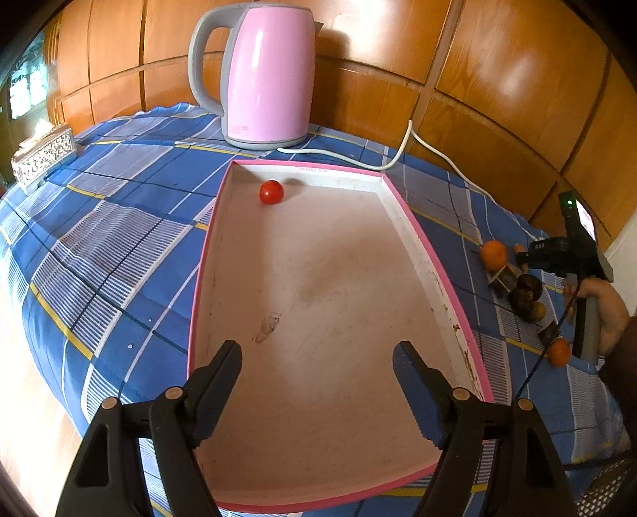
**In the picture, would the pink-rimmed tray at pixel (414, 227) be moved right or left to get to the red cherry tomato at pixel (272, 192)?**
Left

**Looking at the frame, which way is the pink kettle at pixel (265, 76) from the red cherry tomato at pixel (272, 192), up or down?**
Up

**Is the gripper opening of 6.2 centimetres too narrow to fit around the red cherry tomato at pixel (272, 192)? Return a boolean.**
False

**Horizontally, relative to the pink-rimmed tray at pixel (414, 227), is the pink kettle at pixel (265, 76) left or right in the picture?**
Left

